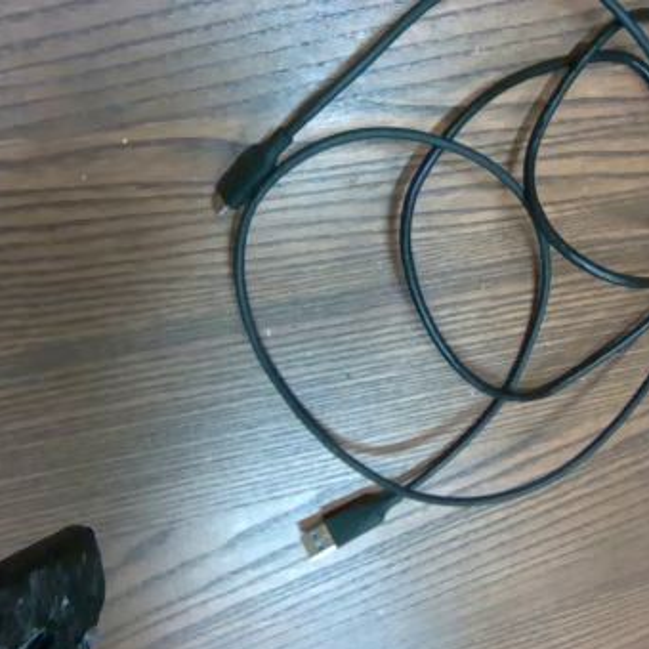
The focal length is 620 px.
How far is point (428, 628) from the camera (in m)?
0.333
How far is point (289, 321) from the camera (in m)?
0.256
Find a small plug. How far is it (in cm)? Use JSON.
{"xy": [251, 168], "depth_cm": 23.0}
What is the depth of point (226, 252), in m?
0.241
